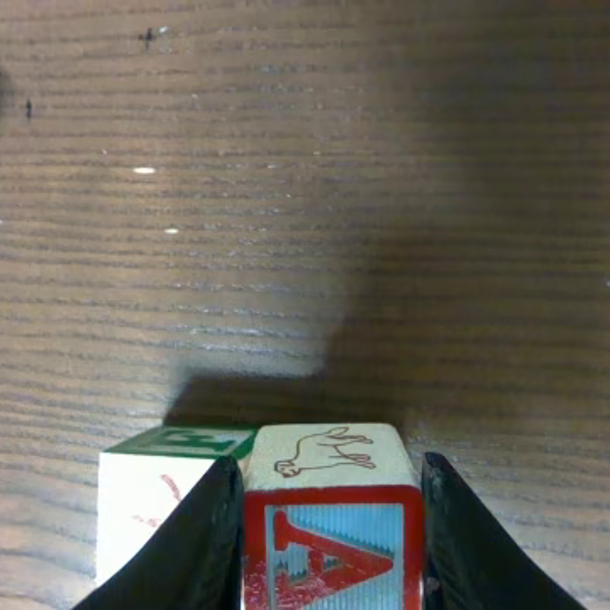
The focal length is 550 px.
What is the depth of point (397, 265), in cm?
13.3
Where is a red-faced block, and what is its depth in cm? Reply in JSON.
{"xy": [332, 492], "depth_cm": 8.1}
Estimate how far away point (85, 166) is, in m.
0.145
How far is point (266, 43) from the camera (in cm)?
13.9
